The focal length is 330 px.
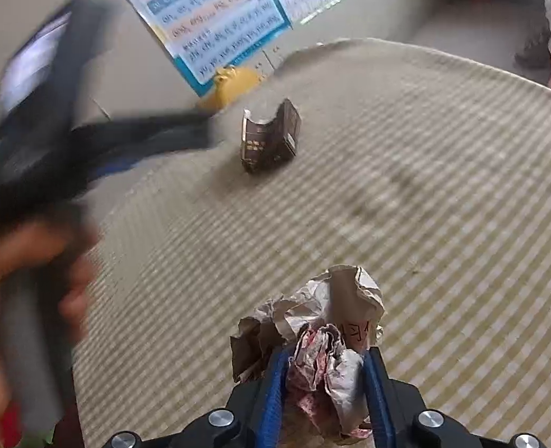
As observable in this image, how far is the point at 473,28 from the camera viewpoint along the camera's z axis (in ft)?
4.125

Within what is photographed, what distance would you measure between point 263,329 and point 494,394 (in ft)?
0.363

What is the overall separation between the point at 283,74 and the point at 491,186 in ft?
1.116

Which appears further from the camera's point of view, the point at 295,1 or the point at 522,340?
the point at 295,1

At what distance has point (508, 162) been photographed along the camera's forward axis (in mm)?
182

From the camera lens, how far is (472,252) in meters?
0.158

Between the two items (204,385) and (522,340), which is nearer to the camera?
(522,340)

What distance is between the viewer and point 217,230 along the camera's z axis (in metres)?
0.276

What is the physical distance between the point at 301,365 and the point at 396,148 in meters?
0.194

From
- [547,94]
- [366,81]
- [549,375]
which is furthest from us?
[366,81]

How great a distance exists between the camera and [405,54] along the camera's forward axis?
0.335 meters

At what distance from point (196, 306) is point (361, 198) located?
0.144 meters

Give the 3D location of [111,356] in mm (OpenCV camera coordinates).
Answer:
(-155, 111, 252)

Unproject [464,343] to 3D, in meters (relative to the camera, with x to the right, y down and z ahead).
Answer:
(0.092, 0.056, 0.131)

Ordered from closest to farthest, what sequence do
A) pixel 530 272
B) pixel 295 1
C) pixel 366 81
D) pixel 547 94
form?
pixel 530 272, pixel 547 94, pixel 366 81, pixel 295 1

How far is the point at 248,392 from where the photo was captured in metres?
0.088

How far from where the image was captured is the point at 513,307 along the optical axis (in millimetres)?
128

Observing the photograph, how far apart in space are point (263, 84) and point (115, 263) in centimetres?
30.7

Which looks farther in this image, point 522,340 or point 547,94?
point 547,94

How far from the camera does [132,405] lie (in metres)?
0.207

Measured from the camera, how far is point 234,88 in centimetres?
72.2

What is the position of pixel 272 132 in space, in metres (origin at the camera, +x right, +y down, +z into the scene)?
(-0.005, -0.087, 0.301)

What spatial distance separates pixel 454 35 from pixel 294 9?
95.8 centimetres
